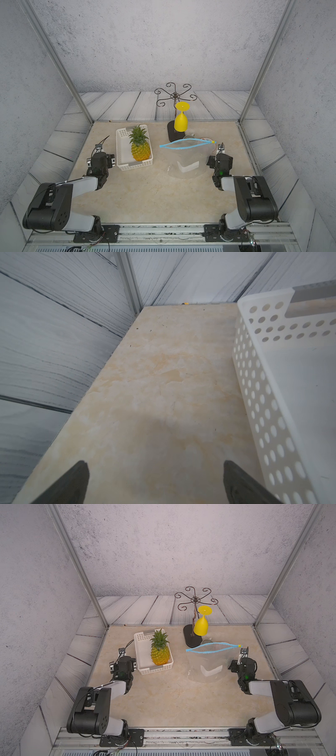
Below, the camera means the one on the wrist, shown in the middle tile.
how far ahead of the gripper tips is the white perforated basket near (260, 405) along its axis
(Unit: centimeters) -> 5.0 centimeters
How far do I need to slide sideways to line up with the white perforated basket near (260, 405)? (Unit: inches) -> 4.1 inches right
